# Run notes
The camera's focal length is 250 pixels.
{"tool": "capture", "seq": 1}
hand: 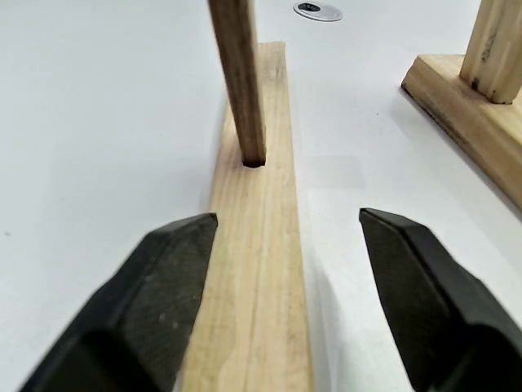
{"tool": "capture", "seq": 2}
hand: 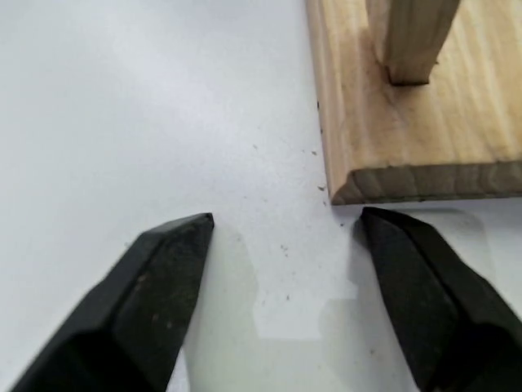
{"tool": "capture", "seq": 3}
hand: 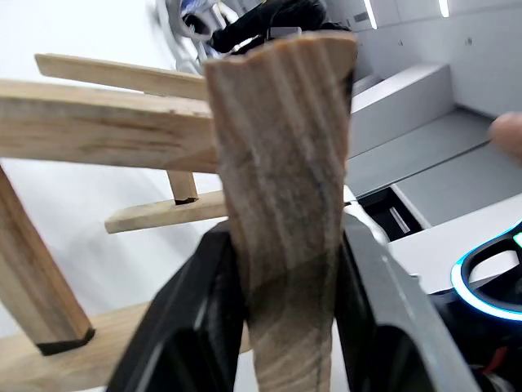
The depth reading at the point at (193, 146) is 7.5 centimetres.
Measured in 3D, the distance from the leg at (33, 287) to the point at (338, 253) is 10.7 centimetres.
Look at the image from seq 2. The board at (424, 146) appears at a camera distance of 7.4 centimetres.
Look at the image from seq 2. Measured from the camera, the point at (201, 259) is 8.0 centimetres away.
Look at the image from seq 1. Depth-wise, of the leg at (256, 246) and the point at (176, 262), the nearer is the point at (176, 262).
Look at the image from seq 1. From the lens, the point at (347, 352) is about 10.0 centimetres away.
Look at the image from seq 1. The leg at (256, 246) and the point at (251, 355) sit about 3.9 centimetres from each other.
